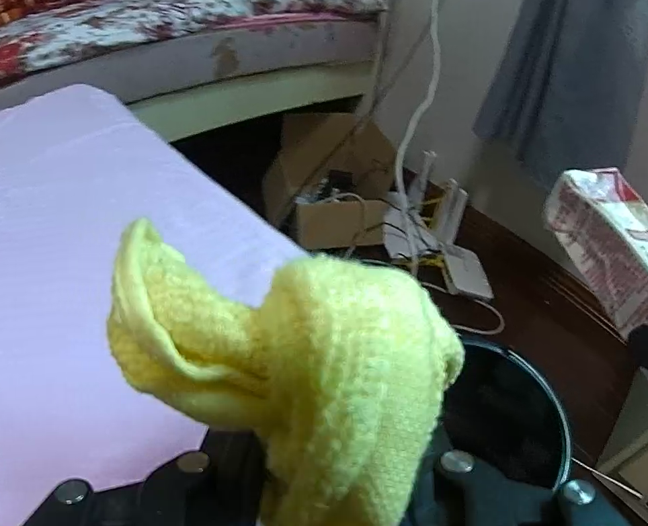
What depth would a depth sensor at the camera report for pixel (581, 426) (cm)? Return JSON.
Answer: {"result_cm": 63.1}
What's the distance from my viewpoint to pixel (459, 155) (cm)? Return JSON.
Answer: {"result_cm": 96.0}
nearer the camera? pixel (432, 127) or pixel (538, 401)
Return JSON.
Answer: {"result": "pixel (538, 401)"}
